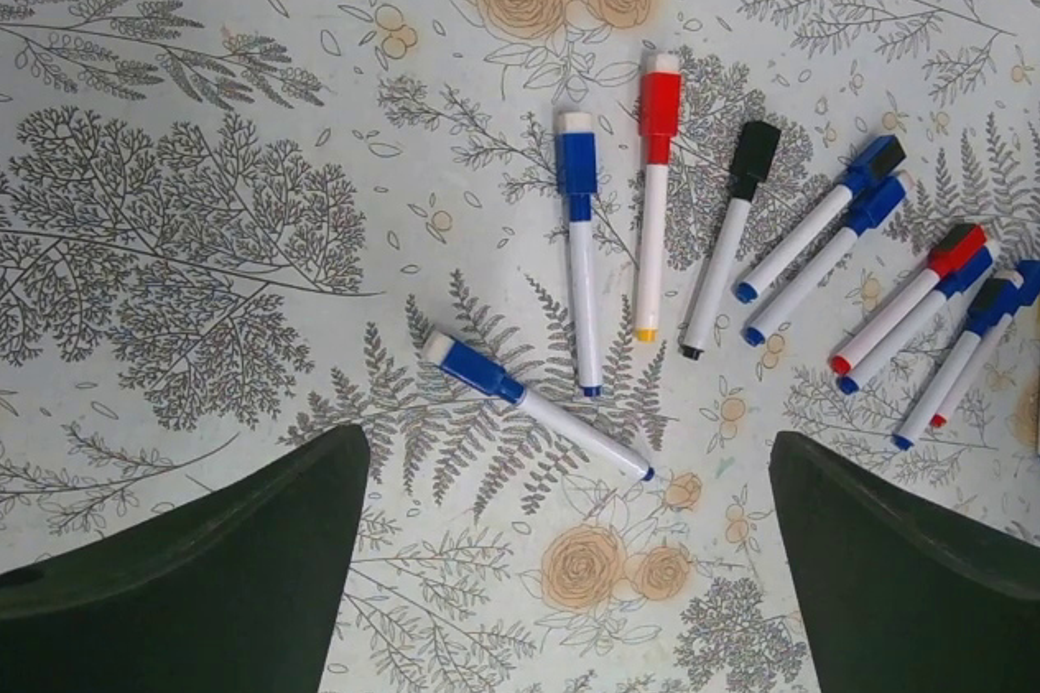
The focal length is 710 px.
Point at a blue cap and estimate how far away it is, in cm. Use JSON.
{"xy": [877, 203], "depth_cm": 32.5}
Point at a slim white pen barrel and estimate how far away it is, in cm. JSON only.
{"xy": [557, 420], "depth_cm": 28.5}
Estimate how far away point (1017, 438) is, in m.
0.406
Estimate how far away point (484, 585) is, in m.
0.294
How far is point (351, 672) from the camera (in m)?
0.279
